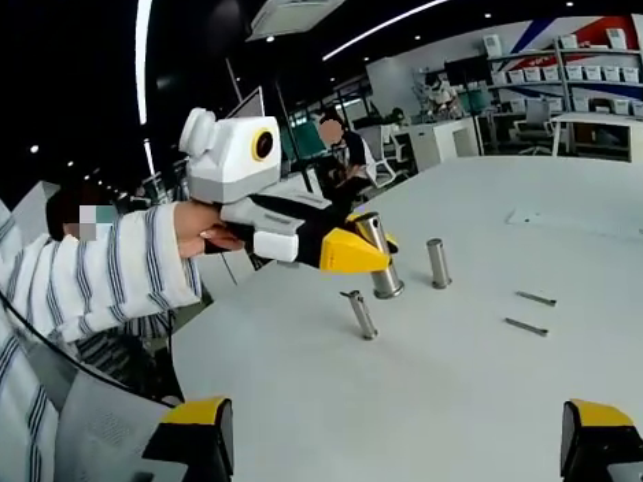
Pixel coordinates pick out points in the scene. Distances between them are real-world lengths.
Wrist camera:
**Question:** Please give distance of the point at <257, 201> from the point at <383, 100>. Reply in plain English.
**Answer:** ~609.1 centimetres

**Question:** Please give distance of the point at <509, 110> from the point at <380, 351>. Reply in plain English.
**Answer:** ~582.6 centimetres

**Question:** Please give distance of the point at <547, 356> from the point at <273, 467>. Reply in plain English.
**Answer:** ~28.0 centimetres

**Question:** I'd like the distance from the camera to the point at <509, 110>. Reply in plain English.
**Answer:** It's roughly 425.3 centimetres from the lens.

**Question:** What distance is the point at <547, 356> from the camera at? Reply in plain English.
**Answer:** I'd estimate 19.1 centimetres.

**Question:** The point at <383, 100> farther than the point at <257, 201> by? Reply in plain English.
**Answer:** Around 521.5 centimetres deeper.

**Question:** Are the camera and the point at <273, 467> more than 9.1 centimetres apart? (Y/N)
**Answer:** Y

